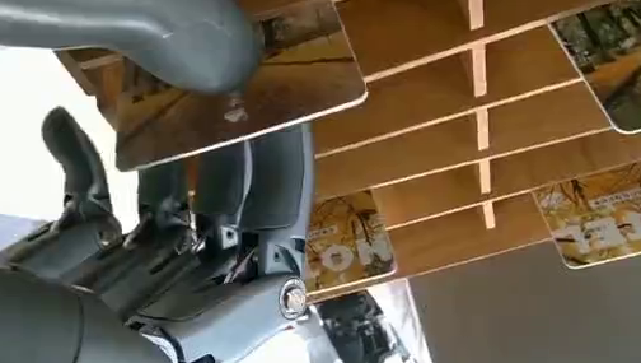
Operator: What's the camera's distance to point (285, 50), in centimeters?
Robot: I'd say 12.2 cm.
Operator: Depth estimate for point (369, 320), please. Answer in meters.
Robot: The camera is 2.153 m from point (369, 320).
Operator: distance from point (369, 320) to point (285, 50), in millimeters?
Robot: Roughly 2116 mm in a straight line.
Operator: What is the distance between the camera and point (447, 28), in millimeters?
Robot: Maybe 149 mm.
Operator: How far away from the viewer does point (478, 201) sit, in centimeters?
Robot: 20.7 cm from the camera.
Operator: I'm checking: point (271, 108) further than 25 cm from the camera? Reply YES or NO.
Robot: NO
